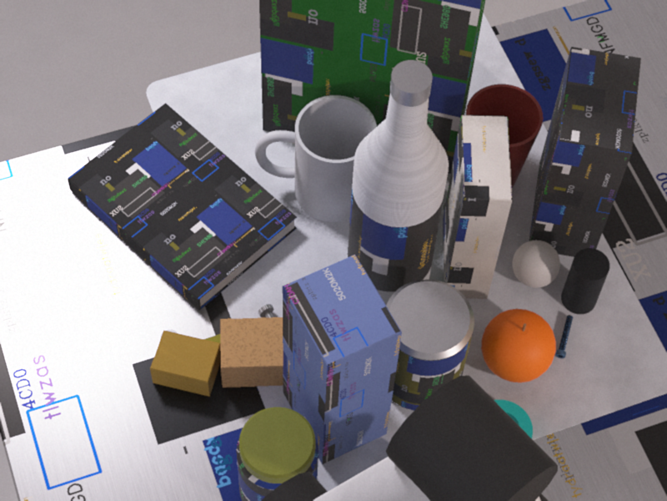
**How far is the block at (186, 362) away from the box at (252, 351)? (in m)**
about 0.06 m

**How far is the spot at (468, 296) away from the ball at (536, 264)? (in m)**
about 0.07 m

**How far is the spot at (373, 270) away from the spot at (373, 455)? (in m)**
about 0.16 m

**How far is the spot at (153, 490) away from the spot at (569, 408)? (in m)**
about 0.37 m

**How far is the spot at (533, 482) away from the spot at (199, 254)? (in m)**
about 0.60 m

**How far does the camera sit from the block at (186, 362)? (in m)**
about 1.23 m

